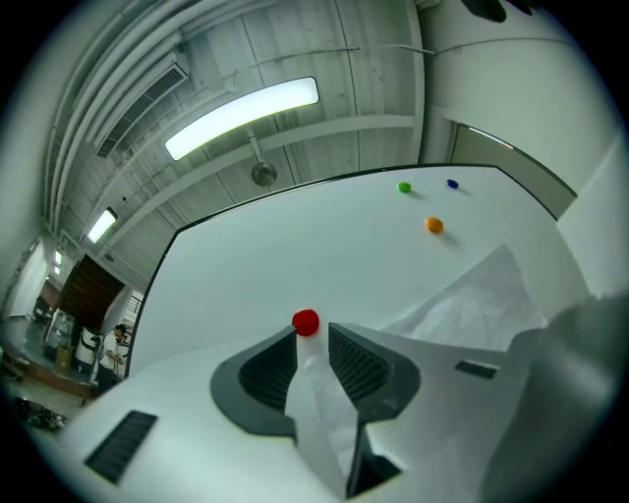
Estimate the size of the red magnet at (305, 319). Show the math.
Real size: about 2.9 cm
Opposite edges: (305, 308), (305, 336)
Size in the image = 336 - 308 = 28 px
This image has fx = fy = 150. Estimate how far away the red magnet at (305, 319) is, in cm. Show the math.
Depth = focal length * real size / size in the image = 150 * 2.9 / 28 = 15.5 cm
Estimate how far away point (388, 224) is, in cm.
21.6
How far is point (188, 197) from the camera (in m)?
1.336
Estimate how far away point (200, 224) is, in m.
0.355
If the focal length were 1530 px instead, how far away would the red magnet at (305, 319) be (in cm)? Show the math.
Depth = focal length * real size / size in the image = 1530 * 2.9 / 28 = 158.5 cm
